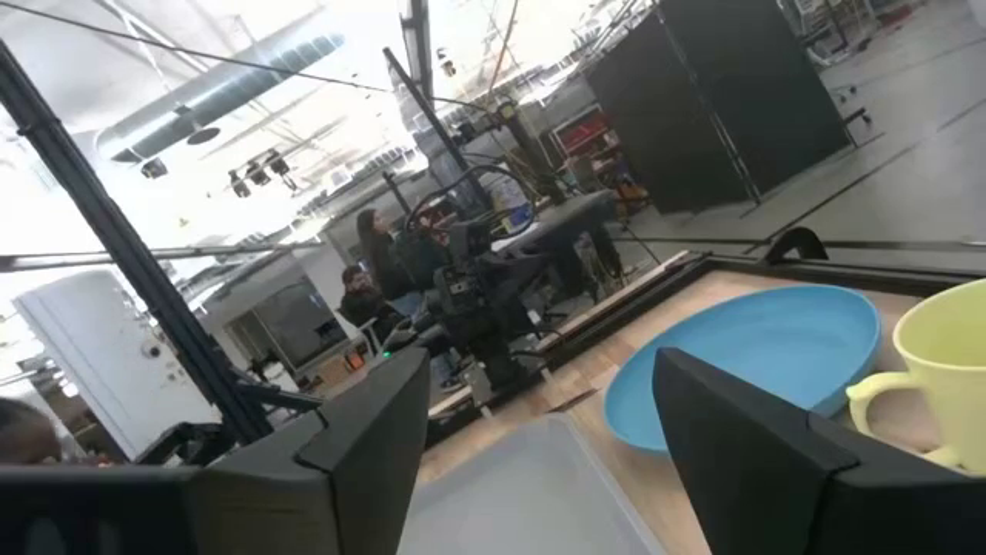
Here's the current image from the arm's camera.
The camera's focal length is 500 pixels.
In 3D, how far are the fingertips from the handle at (x=885, y=383)? Report lengths in inches. Digits only. -> 10.0
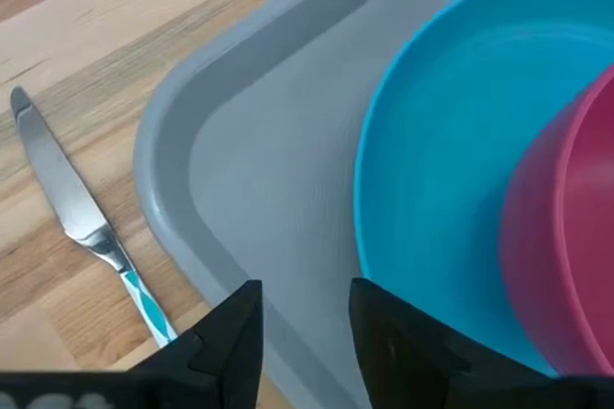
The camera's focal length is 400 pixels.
In 3D, how far are the fingertips from the knife at (x=88, y=229)? Report lengths in inches. Digits only. -> 5.1
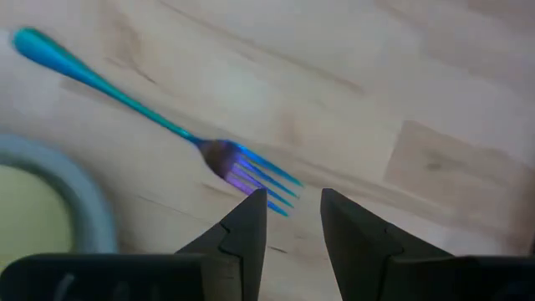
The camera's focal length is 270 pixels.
In 3D, how far are the fingertips from the fork at (x=235, y=163)? Report lengths in inches. Digits only. -> 3.0
